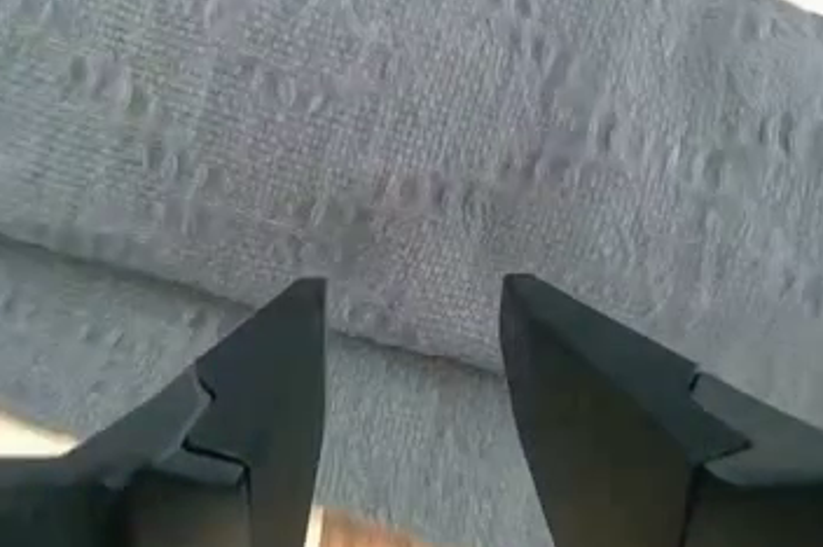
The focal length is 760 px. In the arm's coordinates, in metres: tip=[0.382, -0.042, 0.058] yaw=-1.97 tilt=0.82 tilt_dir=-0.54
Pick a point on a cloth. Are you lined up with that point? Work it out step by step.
Cloth: at (683, 139)
Where the gripper would land if lowered straight down: (359, 396)
Offset right in the picture ≈ 0.033 m
Offset up in the picture ≈ 0.020 m
Picture right, in the arm's axes = (cos(yaw), sin(yaw)) = (cos(-1.97), sin(-1.97)) = (-0.389, -0.921)
Picture up, in the arm's axes = (-sin(yaw), cos(yaw)) = (0.921, -0.389)
Move = offset right · picture right + offset up · picture up = 0.033 · (-0.389, -0.921) + 0.020 · (0.921, -0.389) = (0.006, -0.038) m
Target = tip + move = (0.382, -0.042) + (0.006, -0.038) = (0.388, -0.080) m
Distance to move = √(0.006² + (-0.038)²) = 0.038 m
Lined up (within 0.02 m)? 0.038 ≥ 0.02, so no
